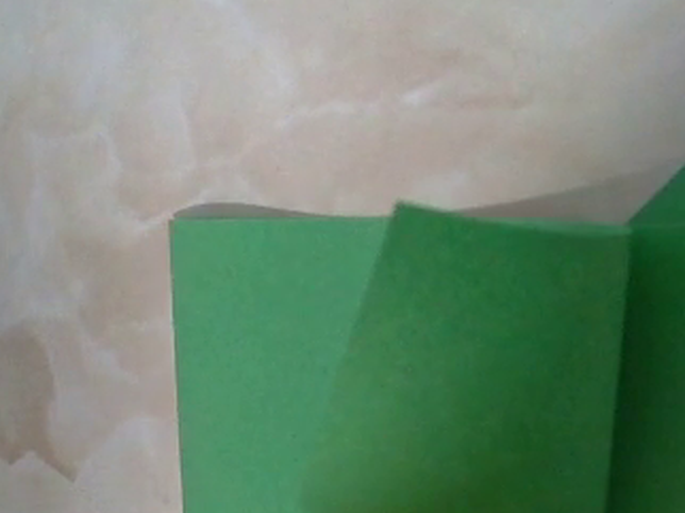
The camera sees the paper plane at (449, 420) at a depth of 7.7 centimeters.
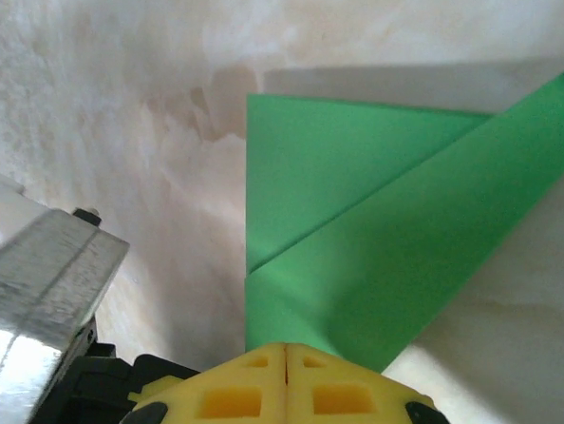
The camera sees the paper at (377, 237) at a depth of 9.9 centimeters.
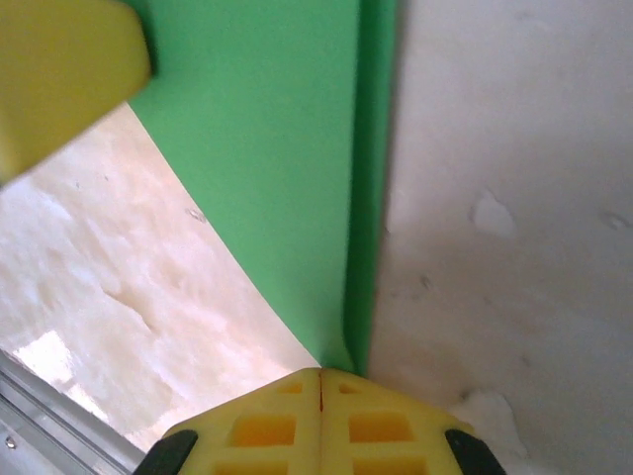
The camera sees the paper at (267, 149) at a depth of 7.9 centimeters.
